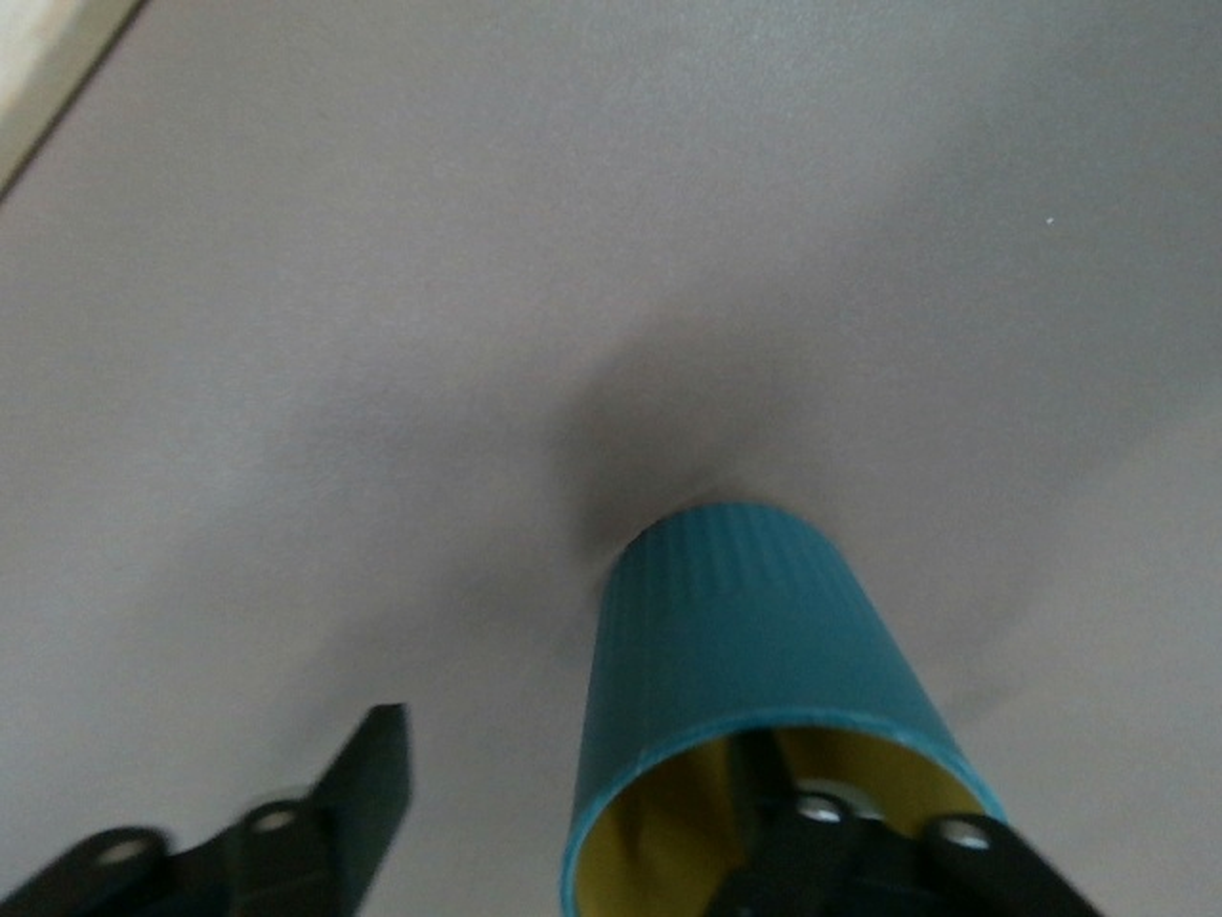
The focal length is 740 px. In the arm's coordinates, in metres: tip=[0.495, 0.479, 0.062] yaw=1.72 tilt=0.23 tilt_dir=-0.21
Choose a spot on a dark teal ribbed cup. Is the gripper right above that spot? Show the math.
Dark teal ribbed cup: pixel (743, 631)
Spot straight below the gripper: (592, 602)
Error right in the picture ≈ 0.037 m
Error up in the picture ≈ 0.031 m (as if seen from straight overhead; perspective puts the point's pixel below the landing spot)
Picture right, in the arm's axes = (cos(yaw), sin(yaw)) = (cos(1.72), sin(1.72)) = (-0.149, 0.989)
Picture up, in the arm's axes = (-sin(yaw), cos(yaw)) = (-0.989, -0.149)
Move = error right * picture right + error up * picture up = 0.037 * (-0.149, 0.989) + 0.031 * (-0.989, -0.149) = (-0.036, 0.032) m
Target = tip + move = (0.495, 0.479) + (-0.036, 0.032) = (0.459, 0.511) m
Length of the move = sqrt((-0.036)^2 + 0.032^2) = 0.048 m
Lined up (within 0.02 m)? 0.048 >= 0.02, so no
